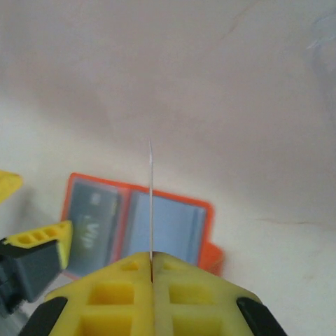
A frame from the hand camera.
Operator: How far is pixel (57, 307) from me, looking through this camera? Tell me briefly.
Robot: Around 59 millimeters.
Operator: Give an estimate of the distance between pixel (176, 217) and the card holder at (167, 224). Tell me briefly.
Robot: ~10 millimeters
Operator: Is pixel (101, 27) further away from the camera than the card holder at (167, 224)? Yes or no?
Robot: Yes.
